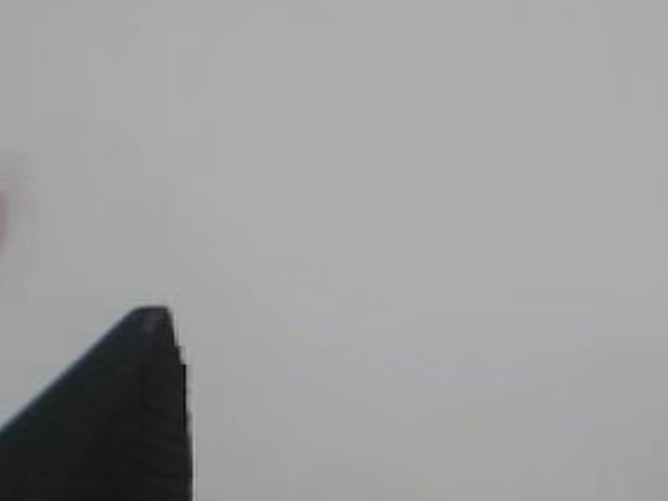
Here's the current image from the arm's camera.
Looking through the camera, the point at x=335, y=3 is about 45.8 cm away.
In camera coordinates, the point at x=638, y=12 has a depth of 45.3 cm.
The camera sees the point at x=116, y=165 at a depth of 44.0 cm.
